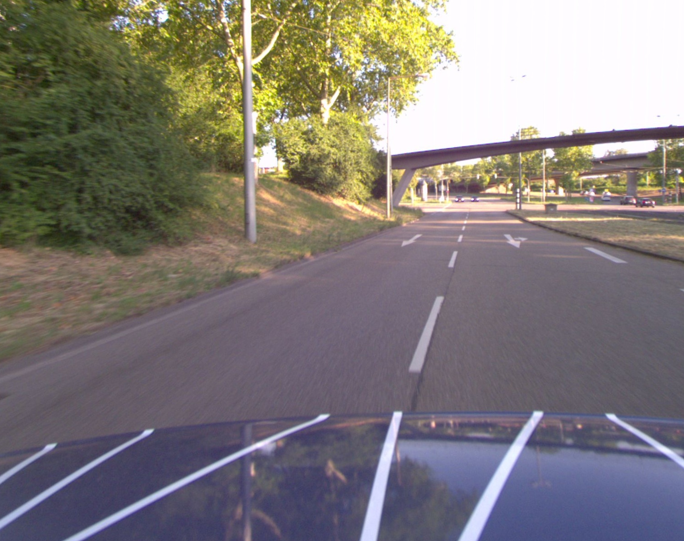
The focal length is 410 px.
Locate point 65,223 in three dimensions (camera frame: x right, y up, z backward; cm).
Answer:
(-510, 97, -857)

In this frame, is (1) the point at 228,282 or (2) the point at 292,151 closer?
(1) the point at 228,282

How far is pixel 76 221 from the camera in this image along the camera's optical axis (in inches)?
355

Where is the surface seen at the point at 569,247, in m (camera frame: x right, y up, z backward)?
(7.07, 0.68, -12.03)

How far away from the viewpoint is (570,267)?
28.6ft

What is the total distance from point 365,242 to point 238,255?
630cm

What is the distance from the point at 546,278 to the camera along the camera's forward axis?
782cm

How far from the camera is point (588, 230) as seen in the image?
49.1 ft

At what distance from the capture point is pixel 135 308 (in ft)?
22.4

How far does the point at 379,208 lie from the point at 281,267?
78.5 feet

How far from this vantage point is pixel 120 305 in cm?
720

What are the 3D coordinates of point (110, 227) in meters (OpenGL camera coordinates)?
(-4.80, 0.98, -9.51)

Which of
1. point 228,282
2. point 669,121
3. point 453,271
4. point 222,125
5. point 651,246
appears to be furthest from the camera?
point 669,121

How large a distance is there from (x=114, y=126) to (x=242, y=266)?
14.3 feet

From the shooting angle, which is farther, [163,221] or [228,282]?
[163,221]

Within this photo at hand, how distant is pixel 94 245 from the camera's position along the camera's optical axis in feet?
30.7

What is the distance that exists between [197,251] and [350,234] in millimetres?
7528

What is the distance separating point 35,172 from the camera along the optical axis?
8647mm

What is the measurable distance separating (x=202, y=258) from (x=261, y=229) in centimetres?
476

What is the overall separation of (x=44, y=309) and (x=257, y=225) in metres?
9.27

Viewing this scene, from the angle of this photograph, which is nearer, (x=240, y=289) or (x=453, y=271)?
(x=240, y=289)

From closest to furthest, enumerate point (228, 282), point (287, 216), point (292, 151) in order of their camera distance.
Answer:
point (228, 282)
point (287, 216)
point (292, 151)

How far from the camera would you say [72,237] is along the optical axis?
9096 mm
